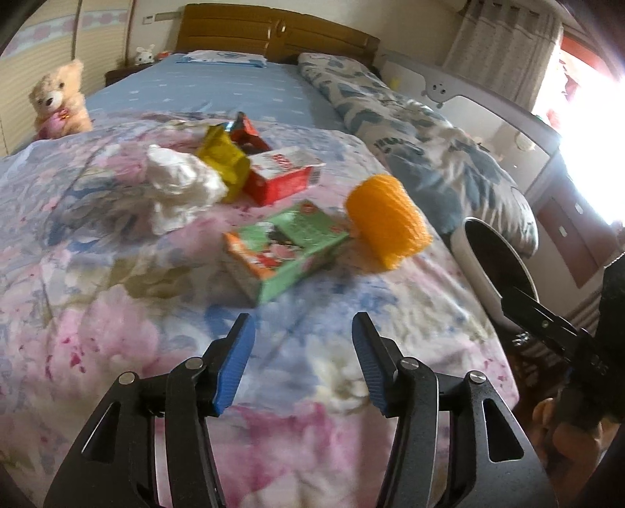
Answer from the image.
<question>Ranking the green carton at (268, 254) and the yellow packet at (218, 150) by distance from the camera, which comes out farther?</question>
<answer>the yellow packet</answer>
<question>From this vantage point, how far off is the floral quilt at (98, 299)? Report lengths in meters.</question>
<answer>~0.13 m</answer>
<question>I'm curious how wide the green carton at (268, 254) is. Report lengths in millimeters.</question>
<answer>~50 mm</answer>
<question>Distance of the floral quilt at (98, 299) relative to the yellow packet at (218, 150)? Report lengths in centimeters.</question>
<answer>~16 cm</answer>
